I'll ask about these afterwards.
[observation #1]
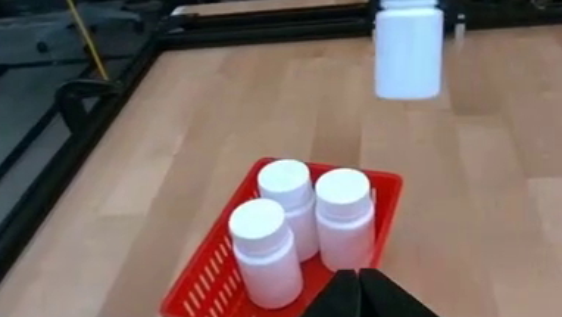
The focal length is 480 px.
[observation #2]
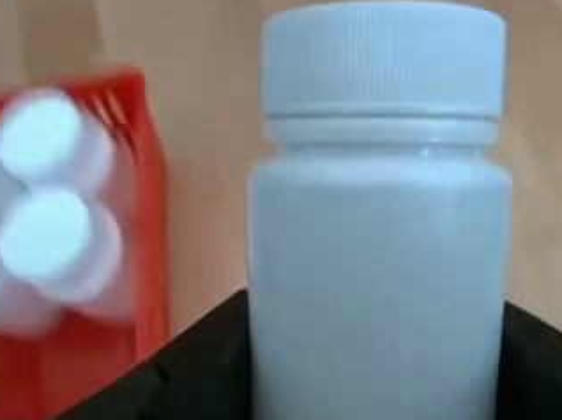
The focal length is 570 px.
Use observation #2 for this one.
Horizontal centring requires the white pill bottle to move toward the left.
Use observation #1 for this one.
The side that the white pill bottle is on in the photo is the right.
